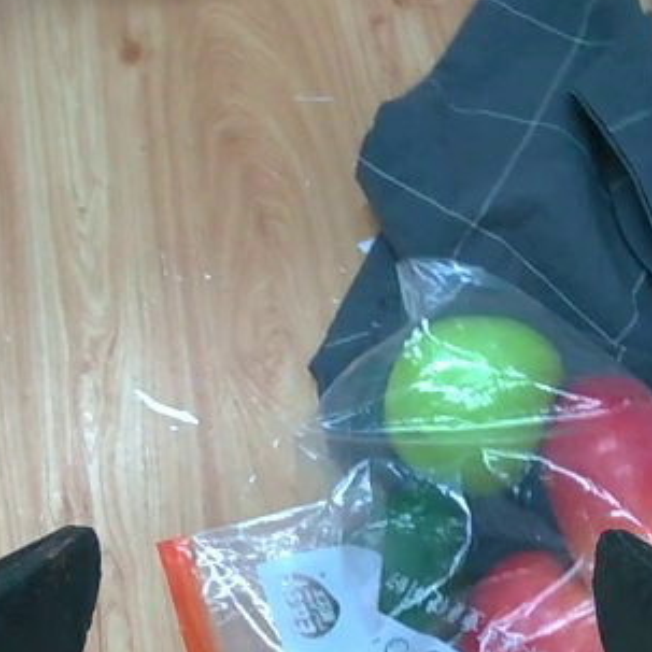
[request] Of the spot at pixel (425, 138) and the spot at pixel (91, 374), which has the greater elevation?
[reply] The spot at pixel (425, 138).
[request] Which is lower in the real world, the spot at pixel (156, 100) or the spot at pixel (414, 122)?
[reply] The spot at pixel (156, 100).
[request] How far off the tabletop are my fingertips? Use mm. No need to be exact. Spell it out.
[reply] Two hundred fifty-two millimetres.
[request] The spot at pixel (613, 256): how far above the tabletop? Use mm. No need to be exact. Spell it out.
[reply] Twenty-seven millimetres.
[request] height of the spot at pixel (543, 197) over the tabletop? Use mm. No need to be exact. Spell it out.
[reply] Forty-five millimetres.
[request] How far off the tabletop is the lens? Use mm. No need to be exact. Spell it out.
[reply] Four hundred one millimetres.
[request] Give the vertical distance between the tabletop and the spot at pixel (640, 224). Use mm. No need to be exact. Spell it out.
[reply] Twenty-eight millimetres.
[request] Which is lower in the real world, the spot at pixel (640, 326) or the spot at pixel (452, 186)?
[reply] The spot at pixel (640, 326).
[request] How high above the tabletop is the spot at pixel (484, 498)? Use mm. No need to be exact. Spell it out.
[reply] Ninety-eight millimetres.
